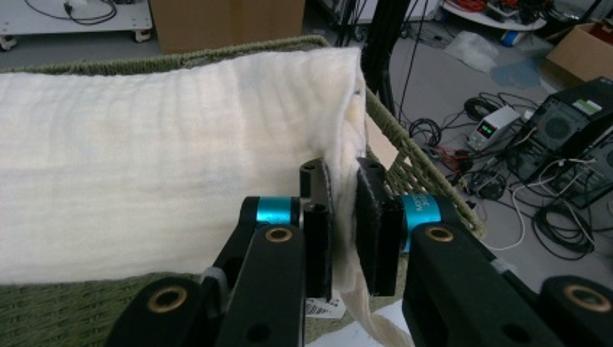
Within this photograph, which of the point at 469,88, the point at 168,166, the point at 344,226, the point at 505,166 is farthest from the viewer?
the point at 469,88

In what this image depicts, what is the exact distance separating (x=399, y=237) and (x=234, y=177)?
0.08m

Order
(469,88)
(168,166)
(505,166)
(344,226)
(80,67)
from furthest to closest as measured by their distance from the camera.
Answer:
(469,88) > (505,166) > (80,67) > (168,166) > (344,226)

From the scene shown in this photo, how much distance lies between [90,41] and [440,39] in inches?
82.72

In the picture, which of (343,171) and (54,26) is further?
(54,26)

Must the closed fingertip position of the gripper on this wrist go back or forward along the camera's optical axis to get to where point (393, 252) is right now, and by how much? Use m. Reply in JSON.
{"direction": "back", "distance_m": 0.036}

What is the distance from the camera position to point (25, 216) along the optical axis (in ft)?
0.43

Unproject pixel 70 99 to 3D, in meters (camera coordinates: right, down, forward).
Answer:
(-0.123, -0.038, 0.162)

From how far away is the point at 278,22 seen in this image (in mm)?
1550

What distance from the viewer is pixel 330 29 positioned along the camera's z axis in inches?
79.01

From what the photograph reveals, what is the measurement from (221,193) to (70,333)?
19.8cm

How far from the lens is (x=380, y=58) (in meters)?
1.22

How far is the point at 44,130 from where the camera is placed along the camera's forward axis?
149 millimetres

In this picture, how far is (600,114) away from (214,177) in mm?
1462

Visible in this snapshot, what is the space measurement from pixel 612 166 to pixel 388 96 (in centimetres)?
85.4

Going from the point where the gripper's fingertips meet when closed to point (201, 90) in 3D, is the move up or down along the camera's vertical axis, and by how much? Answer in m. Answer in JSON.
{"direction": "up", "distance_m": 0.049}

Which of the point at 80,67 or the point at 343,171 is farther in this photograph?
the point at 80,67

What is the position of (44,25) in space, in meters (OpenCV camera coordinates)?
(-1.241, -0.699, 1.479)

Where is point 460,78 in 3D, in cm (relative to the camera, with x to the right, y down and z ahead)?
(92.6, -56.5, 187.7)

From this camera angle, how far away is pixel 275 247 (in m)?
0.06

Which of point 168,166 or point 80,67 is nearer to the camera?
point 168,166

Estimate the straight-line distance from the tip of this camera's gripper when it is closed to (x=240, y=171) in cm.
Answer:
4.7

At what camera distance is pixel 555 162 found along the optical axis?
4.058 feet

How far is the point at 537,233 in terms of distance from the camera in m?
1.21

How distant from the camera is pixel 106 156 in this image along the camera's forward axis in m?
0.14

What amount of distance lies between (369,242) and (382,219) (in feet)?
0.03

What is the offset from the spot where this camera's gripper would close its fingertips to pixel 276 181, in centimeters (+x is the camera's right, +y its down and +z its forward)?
(-2.1, -0.3, 2.4)
